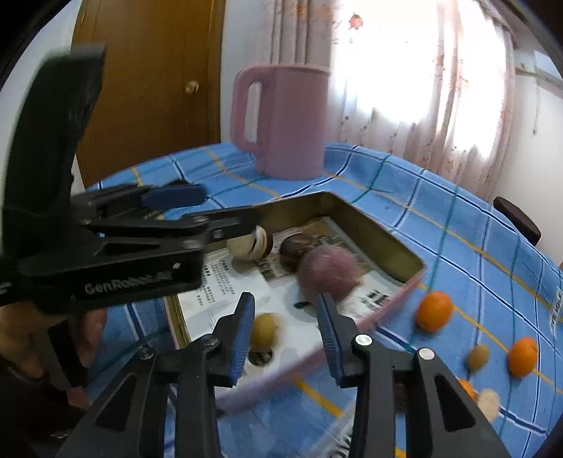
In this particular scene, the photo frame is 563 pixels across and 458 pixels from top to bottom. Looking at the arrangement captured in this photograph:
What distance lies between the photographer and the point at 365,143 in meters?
1.038

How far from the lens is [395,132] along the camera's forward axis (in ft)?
3.240

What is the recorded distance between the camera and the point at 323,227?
0.854 ft

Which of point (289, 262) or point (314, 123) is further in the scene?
point (314, 123)

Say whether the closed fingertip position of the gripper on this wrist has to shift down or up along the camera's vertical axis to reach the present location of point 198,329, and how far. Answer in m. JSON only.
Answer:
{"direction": "down", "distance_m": 0.032}

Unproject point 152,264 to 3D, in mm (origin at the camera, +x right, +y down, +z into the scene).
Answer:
(-46, 8, 66)

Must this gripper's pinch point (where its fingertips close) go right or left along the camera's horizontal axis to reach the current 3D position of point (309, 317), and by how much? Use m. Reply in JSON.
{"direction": "right", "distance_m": 0.020}

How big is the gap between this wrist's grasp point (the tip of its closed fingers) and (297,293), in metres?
0.060

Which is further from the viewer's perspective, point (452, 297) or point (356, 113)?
point (356, 113)

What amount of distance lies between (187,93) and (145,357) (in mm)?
1072

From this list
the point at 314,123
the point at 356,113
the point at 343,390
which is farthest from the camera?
the point at 356,113

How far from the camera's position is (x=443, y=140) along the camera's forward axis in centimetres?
103.3

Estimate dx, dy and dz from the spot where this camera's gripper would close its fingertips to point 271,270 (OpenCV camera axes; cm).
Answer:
(-1.3, -1.0, 7.7)

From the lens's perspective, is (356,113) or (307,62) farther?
(356,113)

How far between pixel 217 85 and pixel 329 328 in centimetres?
108.2

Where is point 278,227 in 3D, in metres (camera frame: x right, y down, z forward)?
(-0.006, -0.018, 0.248)

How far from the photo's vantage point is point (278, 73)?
272mm

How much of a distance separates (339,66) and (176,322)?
111.1cm

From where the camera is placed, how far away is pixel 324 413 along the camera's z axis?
0.108 meters

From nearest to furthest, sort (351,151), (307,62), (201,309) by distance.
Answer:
(201,309)
(351,151)
(307,62)

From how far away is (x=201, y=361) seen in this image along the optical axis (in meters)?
0.064

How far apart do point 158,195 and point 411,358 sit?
183 millimetres

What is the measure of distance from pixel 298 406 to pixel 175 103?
110.4 cm

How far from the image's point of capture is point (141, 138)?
76.0 centimetres

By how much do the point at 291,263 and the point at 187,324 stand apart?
10.9cm

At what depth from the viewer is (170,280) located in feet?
0.236

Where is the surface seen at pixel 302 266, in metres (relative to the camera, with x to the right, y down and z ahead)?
(0.014, 0.018, 0.164)
